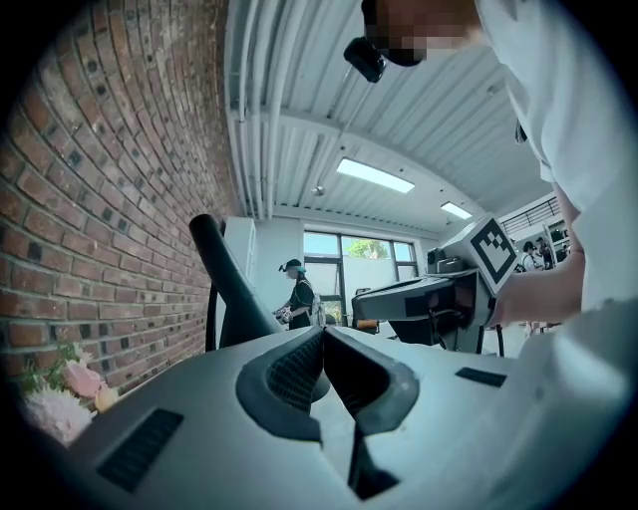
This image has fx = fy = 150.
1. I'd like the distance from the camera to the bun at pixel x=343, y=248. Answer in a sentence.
I don't see a bun.
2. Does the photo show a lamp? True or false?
true
